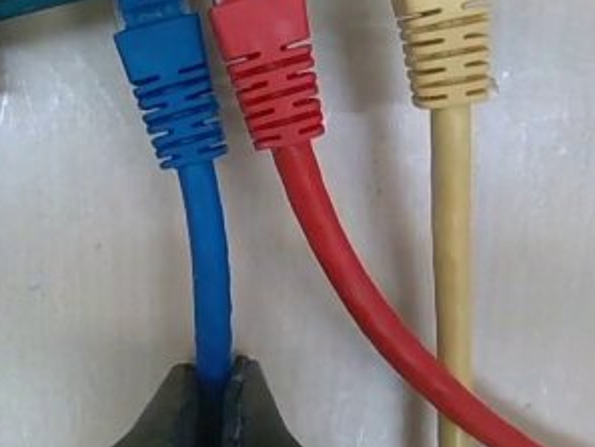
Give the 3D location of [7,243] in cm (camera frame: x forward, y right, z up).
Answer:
(13.8, -5.2, -0.4)

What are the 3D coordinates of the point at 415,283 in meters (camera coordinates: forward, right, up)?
(0.151, 0.022, -0.012)

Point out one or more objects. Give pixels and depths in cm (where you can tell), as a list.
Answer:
- yellow plug [439,3]: 11.7 cm
- red plug [263,43]: 11.3 cm
- blue cable [209,273]
- blue plug [163,73]: 12.0 cm

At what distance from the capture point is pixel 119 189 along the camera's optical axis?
14.0 centimetres

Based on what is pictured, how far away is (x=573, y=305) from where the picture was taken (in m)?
0.156

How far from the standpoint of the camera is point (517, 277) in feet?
0.504

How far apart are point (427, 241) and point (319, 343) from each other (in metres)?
0.028

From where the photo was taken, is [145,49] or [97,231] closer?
[145,49]

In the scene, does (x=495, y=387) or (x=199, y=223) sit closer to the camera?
(x=199, y=223)

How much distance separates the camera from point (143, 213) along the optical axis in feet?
0.463

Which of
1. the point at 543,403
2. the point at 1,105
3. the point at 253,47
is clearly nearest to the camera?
the point at 253,47

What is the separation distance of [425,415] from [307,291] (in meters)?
0.035

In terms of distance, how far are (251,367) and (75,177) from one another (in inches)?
1.80

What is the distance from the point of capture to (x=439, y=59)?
119 millimetres

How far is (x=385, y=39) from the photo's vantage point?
0.478ft

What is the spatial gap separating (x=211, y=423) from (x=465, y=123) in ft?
0.194

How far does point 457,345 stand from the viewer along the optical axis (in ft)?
0.454

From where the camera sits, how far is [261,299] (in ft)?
0.480
